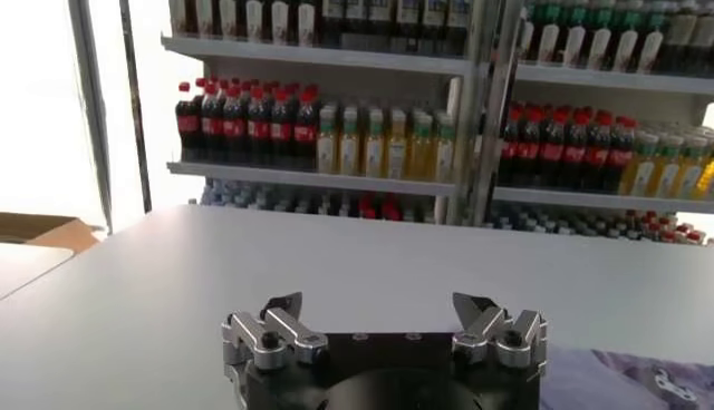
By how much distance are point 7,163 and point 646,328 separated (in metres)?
2.53

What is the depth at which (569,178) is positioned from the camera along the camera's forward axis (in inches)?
44.74

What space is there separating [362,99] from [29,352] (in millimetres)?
1201

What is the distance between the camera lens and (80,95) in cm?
170.6

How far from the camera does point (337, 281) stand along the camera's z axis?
0.43 metres

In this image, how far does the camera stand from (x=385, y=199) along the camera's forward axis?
4.295 ft

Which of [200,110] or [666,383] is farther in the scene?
[200,110]

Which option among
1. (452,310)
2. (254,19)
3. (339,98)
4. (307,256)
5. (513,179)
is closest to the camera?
(452,310)

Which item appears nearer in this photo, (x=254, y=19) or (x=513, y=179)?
(x=254, y=19)

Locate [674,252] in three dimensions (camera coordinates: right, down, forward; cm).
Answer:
(51.0, 6.7, 58.5)

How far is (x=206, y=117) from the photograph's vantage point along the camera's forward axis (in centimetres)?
109.3

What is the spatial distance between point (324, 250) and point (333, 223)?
93mm

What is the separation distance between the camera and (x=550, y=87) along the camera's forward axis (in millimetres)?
1361

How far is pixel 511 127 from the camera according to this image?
3.589ft

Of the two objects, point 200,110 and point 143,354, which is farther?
point 200,110

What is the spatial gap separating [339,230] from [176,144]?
853 mm

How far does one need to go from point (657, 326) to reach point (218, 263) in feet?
1.64

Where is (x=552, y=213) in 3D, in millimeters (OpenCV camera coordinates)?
(743, 10, 1391)

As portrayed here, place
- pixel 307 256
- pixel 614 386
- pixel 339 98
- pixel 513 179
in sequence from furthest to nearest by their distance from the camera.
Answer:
pixel 339 98 → pixel 513 179 → pixel 307 256 → pixel 614 386

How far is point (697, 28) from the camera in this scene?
3.378ft

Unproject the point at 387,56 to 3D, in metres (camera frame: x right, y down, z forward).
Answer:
(0.086, -0.432, 1.026)

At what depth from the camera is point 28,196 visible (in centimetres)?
188.2

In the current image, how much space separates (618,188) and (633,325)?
95.3 cm
